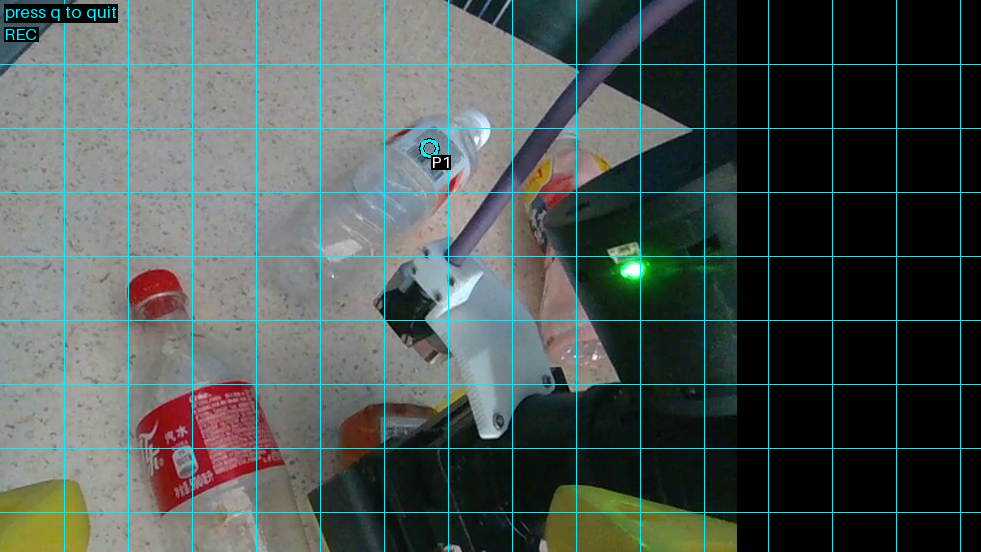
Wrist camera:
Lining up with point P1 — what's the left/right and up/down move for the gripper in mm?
76 millimetres to the right, 16 millimetres up
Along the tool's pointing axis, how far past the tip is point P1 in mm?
306 millimetres
